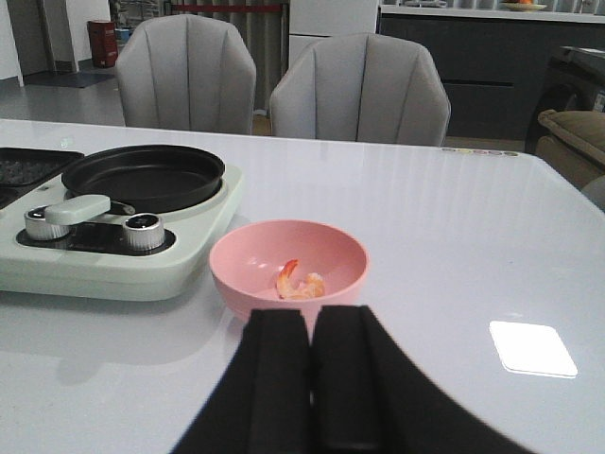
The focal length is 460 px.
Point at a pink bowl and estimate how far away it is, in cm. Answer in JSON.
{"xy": [247, 260], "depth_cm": 42.2}
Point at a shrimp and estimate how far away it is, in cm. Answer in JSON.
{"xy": [309, 288], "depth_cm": 41.4}
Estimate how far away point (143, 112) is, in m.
1.68
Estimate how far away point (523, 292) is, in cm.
45.6
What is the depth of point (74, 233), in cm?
39.9
